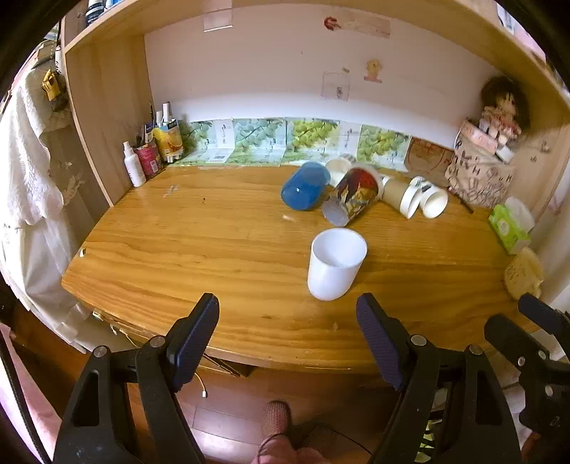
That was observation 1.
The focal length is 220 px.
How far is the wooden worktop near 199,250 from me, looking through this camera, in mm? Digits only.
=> 355
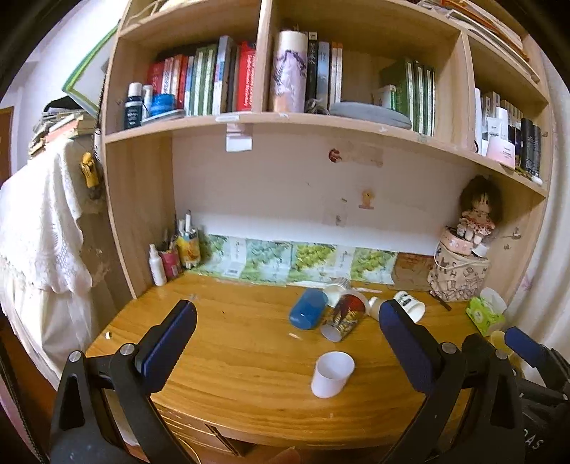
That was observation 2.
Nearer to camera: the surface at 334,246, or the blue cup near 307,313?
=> blue cup near 307,313
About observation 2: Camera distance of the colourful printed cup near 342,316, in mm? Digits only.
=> 460
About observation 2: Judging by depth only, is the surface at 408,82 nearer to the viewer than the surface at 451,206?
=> yes
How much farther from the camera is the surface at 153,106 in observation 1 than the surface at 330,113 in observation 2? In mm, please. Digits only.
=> 164
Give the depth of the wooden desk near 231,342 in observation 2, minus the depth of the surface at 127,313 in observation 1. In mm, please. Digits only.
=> 181
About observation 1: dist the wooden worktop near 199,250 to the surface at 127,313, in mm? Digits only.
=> 167
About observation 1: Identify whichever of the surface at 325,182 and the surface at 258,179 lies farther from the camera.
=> surface at 258,179
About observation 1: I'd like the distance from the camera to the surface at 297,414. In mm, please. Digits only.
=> 704
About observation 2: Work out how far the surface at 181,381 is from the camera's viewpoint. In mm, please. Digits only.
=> 330
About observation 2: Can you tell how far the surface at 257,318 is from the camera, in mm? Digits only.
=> 527
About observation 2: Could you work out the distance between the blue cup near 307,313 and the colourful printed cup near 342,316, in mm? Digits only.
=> 83
